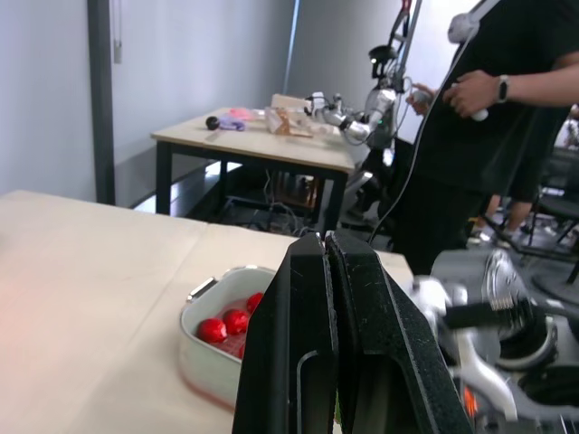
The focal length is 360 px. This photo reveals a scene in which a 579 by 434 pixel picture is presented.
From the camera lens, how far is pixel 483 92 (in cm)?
84.9

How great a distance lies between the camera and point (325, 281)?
0.231 ft

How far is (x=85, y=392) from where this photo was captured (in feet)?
1.088

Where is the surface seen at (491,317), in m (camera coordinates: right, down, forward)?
(0.117, 0.059, 0.209)

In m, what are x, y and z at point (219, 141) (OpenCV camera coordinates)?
(-0.273, -0.288, 1.343)

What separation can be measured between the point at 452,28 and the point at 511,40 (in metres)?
0.152

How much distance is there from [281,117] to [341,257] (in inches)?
62.60

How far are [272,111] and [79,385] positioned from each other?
4.722 feet

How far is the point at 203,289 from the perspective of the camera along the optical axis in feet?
1.242

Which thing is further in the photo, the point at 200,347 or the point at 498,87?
the point at 498,87

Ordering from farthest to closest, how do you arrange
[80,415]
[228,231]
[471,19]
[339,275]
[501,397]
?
[471,19], [228,231], [80,415], [501,397], [339,275]

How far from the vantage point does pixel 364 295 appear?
6.7 centimetres

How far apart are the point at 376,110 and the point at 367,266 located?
151.5 cm

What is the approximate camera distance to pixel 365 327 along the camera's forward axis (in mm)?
61

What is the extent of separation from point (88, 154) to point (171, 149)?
0.933 ft

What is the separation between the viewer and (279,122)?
160.4 cm

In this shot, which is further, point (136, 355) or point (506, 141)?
point (506, 141)

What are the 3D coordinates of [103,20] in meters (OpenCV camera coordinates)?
(-0.548, -0.576, 1.025)

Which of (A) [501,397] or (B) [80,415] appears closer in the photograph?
(A) [501,397]

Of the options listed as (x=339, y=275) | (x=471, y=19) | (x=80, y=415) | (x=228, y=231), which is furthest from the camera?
(x=471, y=19)

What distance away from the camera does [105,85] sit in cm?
110.0

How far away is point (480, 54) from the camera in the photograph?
92.1 cm

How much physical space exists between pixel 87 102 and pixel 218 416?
105.5 centimetres
